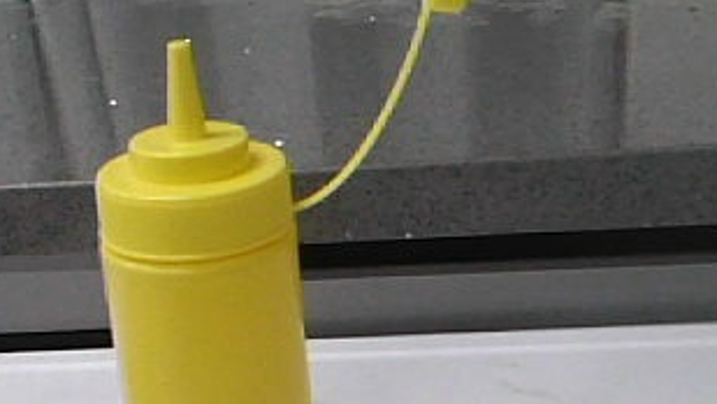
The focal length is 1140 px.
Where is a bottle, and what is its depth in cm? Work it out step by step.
Pixel: (200, 268)
Edge pixels: (110, 306), (300, 290)
Size in the image = √((300 - 110)² + (306 - 290)²) = 191 px
Real size ≈ 5.9 cm
Depth = focal length × real size / size in the image = 1140 × 5.9 / 191 = 35.2 cm
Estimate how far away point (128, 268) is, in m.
0.342
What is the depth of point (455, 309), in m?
0.598
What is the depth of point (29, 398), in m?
0.575
